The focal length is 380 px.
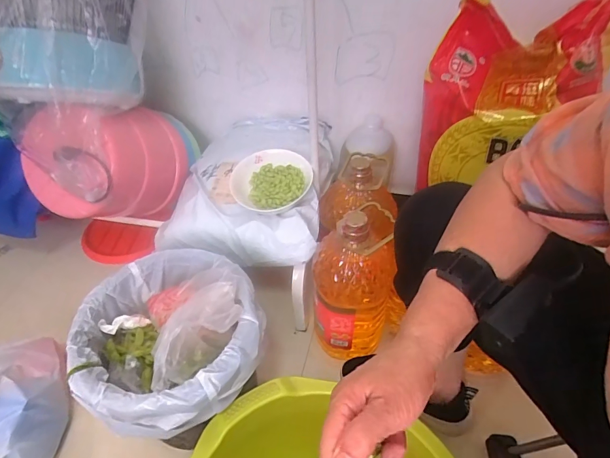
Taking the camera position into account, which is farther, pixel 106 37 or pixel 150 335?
pixel 106 37

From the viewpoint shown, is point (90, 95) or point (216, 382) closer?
point (216, 382)

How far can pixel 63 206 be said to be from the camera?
2.642ft

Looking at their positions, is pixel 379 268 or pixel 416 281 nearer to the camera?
pixel 416 281

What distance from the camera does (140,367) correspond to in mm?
580

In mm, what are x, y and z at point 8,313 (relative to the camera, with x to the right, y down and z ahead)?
(-874, 248, 1099)

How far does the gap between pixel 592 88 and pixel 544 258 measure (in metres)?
0.458

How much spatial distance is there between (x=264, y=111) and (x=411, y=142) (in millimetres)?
441

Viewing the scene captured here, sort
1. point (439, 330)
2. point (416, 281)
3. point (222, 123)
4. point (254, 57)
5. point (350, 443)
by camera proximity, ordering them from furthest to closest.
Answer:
point (222, 123)
point (254, 57)
point (416, 281)
point (439, 330)
point (350, 443)

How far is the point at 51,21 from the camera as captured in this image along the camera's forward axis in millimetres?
694

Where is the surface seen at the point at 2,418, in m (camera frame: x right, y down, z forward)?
(-0.508, 0.318, 0.626)

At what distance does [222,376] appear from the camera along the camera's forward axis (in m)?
0.511

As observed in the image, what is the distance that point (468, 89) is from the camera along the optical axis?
668mm

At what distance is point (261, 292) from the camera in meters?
0.968

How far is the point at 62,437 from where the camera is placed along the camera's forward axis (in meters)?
0.711

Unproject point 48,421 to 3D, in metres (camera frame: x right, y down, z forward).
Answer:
(-0.467, 0.348, 0.677)

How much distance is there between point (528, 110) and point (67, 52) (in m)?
0.824

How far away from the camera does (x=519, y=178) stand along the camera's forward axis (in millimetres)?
335

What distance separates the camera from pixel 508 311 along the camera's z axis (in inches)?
12.37

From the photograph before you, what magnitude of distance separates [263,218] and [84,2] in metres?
0.517

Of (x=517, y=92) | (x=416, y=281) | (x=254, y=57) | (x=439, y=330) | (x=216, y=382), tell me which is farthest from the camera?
(x=254, y=57)

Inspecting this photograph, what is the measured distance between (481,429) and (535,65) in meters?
0.665

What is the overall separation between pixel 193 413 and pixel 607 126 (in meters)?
0.532
